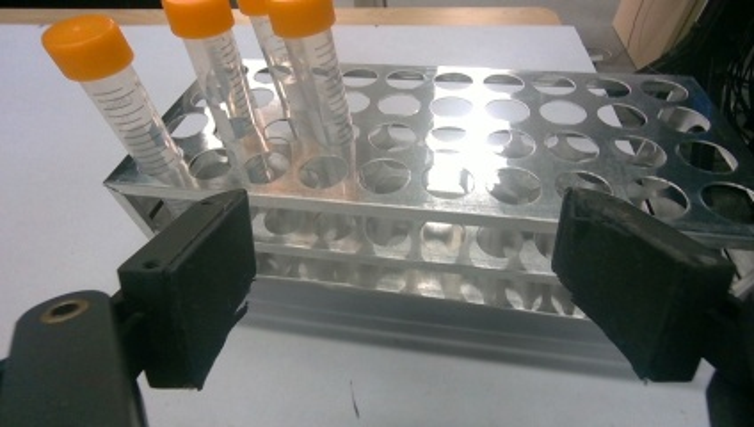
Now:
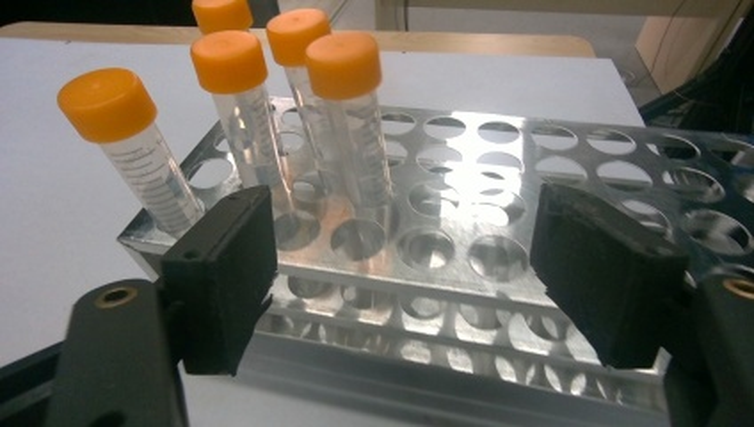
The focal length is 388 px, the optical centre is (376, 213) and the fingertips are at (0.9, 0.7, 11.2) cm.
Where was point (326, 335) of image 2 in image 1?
[306, 272]
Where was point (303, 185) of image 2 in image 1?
[274, 130]
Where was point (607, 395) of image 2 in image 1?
[563, 310]
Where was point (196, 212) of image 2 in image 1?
[175, 156]
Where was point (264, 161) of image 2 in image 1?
[238, 113]
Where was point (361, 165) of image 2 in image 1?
[326, 112]
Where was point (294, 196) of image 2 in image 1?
[266, 139]
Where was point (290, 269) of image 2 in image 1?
[263, 200]
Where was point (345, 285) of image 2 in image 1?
[317, 213]
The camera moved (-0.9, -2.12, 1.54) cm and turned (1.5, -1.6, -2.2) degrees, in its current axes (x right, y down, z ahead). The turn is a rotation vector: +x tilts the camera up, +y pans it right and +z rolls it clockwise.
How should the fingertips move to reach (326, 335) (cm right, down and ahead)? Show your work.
In image 1: (306, 272)
Lens distortion: small
Corrected for the turn = (306, 272) rotated by (-1.5, 1.6, 2.2) degrees = (314, 280)
Parallax in y = 280 - 335 = -55 px
Pixels from centre = 280 - 213 = 67 px
Depth = (focal length * move down - pixels from centre * move ahead) / parallax = (388 * (-2.12) - 67 * 1.54) / (-55) = (-822.56 - 103.18) / (-55) = -925.74 / (-55) = 16.8 cm
Right of the camera = (x - centre x) * depth / focal length = (326 - 376) * 16.8 / 388 = -2.2 cm
Down from the camera = (y - centre y) * depth / focal length = (335 - 213) * 16.8 / 388 = 5.3 cm
Offset = (right, down, depth) - fingertips = (-2.2, 5.3, 16.8) - (0.9, 0.7, 11.2) = (-3.1, 4.6, 5.6) cm
Would closing now pinch that exact spot? no
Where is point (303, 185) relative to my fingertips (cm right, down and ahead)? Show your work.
In image 1: (274, 130)
Lens distortion: small
Corrected for the turn = (274, 130) rotated by (-1.5, 1.6, 2.2) degrees = (289, 137)
Parallax in y = 137 - 185 = -48 px
Pixels from centre = 137 - 213 = -76 px
Depth = (focal length * move down - pixels from centre * move ahead) / parallax = (388 * (-2.12) - (-76) * 1.54) / (-48) = (-822.56 - (-117.04)) / (-48) = -705.52 / (-48) = 14.7 cm
Right of the camera = (x - centre x) * depth / focal length = (303 - 376) * 14.7 / 388 = -2.8 cm
Down from the camera = (y - centre y) * depth / focal length = (185 - 213) * 14.7 / 388 = -1.1 cm
Offset = (right, down, depth) - fingertips = (-2.8, -1.1, 14.7) - (0.9, 0.7, 11.2) = (-3.7, -1.8, 3.5) cm
Would closing now pinch that exact spot? no
